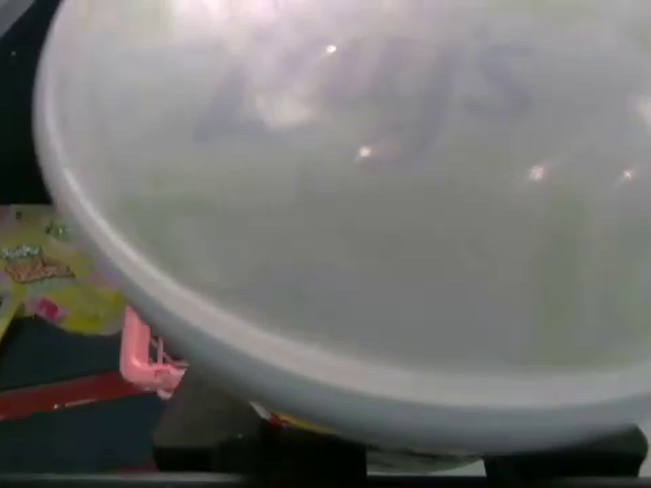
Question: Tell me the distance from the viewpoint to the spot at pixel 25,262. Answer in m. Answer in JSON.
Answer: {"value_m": 0.499}

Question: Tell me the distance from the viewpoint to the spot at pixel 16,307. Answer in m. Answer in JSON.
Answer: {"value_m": 0.604}

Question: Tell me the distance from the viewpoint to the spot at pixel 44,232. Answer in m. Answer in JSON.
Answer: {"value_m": 0.478}

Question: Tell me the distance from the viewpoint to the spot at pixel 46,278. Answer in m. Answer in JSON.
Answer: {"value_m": 0.517}

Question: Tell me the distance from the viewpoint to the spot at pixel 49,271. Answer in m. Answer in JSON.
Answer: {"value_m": 0.507}

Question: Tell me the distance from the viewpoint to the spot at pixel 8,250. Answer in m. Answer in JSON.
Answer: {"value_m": 0.491}

